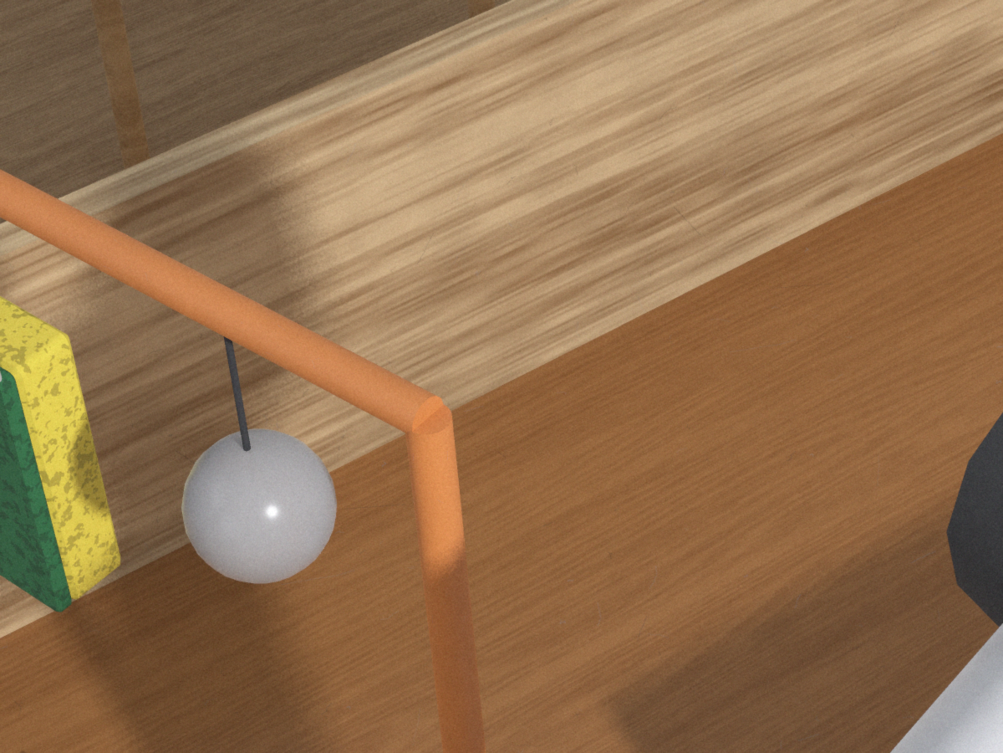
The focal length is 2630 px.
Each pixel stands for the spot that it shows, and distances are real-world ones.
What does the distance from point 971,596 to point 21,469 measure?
38.9 cm

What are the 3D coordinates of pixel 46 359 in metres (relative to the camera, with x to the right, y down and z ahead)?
(-0.139, -0.005, 0.802)

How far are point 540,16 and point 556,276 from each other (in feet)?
0.519

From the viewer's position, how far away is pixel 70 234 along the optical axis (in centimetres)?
70.3

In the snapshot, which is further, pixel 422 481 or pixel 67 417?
pixel 67 417

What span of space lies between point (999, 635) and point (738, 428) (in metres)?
0.838

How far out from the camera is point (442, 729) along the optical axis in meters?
0.722

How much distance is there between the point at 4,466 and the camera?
0.822 metres

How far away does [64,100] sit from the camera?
2.807 metres

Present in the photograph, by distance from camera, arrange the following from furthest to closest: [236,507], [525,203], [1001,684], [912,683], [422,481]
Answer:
[525,203] > [912,683] > [236,507] > [422,481] > [1001,684]

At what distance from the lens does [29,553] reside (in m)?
0.848

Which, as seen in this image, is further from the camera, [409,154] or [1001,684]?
[409,154]

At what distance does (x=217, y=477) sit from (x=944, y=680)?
0.563 metres

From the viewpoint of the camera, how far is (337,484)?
130.7cm

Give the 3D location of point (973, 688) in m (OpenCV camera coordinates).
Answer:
(0.084, 0.056, 0.470)

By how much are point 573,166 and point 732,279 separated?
0.492 feet

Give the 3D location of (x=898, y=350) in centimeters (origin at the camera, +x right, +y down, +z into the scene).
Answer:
(20.4, -1.3, 135.4)

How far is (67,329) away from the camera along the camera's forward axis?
3.815 feet

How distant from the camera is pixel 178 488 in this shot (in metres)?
1.258

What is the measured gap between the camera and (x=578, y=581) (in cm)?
124.8

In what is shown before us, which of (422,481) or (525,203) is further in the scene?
(525,203)

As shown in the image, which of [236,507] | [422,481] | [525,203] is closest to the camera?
[422,481]

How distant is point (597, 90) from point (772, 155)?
0.143 metres
